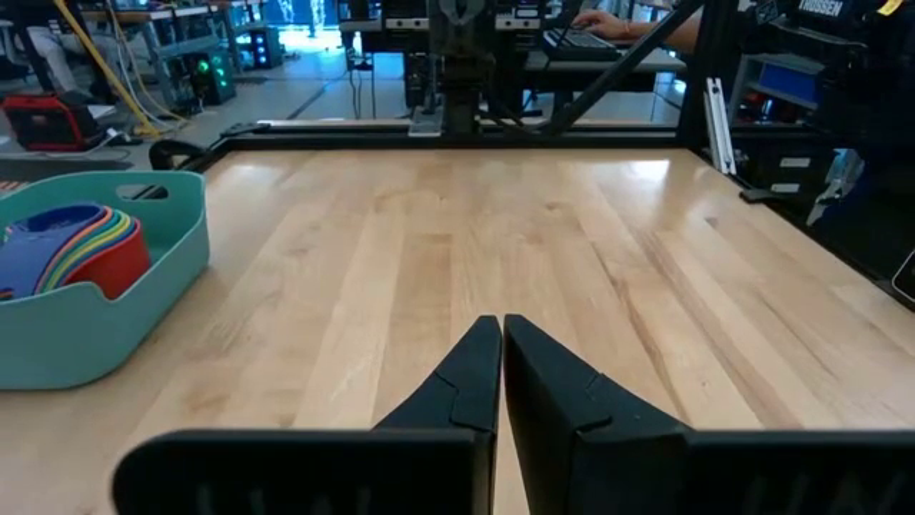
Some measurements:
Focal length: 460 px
<question>how far ahead of the gripper tips is the teal basket @ (72, 331) along its axis
In metres, please. Tell me briefly.</question>
<answer>Still 0.148 meters.</answer>
<question>How big is the sideways gap from the hand to the teal basket @ (72, 331), and which way? In metres, please. Tell me briefly.</question>
<answer>Should be 0.246 meters left.</answer>
